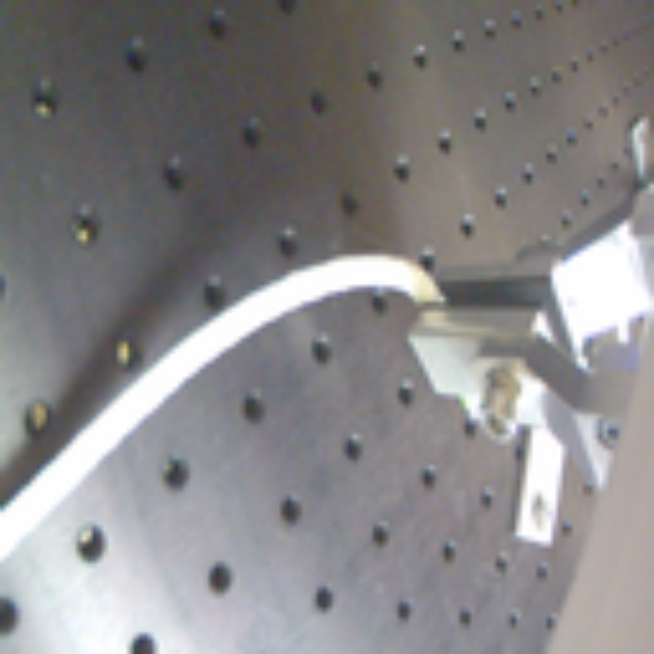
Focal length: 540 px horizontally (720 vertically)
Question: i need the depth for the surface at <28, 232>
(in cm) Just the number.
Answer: 10.4

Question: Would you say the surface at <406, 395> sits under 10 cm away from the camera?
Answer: no

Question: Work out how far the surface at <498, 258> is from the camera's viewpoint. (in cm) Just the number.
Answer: 19.9

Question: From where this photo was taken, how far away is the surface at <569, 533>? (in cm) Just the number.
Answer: 23.3

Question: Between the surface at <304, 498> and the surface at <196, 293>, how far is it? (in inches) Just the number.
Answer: 2.0

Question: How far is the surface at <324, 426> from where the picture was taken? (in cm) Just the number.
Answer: 15.0

